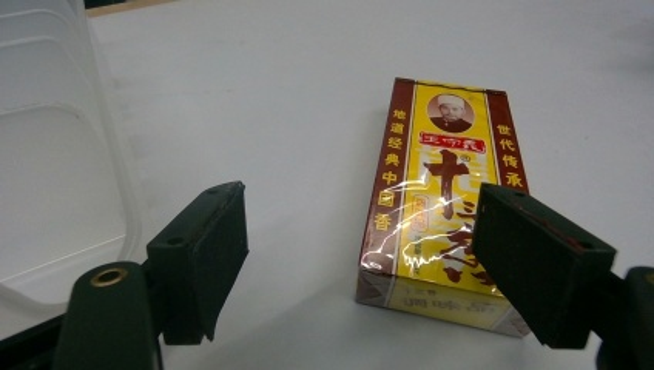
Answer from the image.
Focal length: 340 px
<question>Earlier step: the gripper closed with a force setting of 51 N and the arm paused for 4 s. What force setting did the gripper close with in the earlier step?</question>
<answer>The gripper closed with a force setting of 51 N.</answer>
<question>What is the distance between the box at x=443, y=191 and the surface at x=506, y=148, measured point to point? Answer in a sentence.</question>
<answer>A straight line from the box at x=443, y=191 to the surface at x=506, y=148 would be 4.1 cm long.</answer>
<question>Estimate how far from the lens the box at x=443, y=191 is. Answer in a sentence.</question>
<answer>The estimated depth of the box at x=443, y=191 from the camera is 12.5 cm.</answer>
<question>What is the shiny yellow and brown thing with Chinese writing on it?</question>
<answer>It is a small packaged box with a glossy wrapper and a portrait printed on it.</answer>
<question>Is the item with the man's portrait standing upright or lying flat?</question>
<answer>Lying flat</answer>
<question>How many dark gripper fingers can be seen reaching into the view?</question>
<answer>Two</answer>
